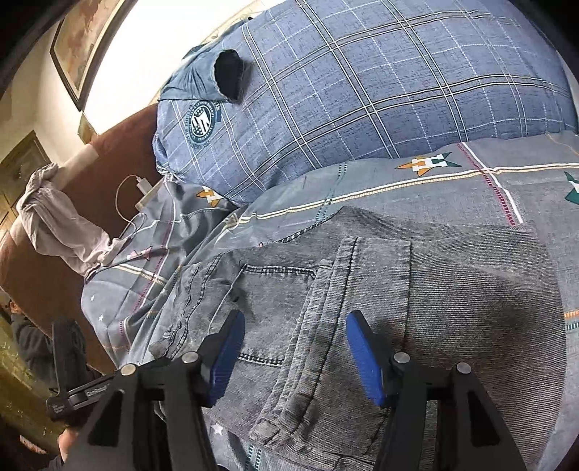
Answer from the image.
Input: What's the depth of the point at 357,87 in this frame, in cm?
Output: 34.5 cm
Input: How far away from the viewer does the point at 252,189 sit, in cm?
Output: 57.0 cm
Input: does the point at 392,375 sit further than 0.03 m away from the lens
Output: yes
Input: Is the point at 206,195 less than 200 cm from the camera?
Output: yes
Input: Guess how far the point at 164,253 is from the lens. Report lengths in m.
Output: 0.465 m
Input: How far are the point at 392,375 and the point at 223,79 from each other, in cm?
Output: 61.6 cm
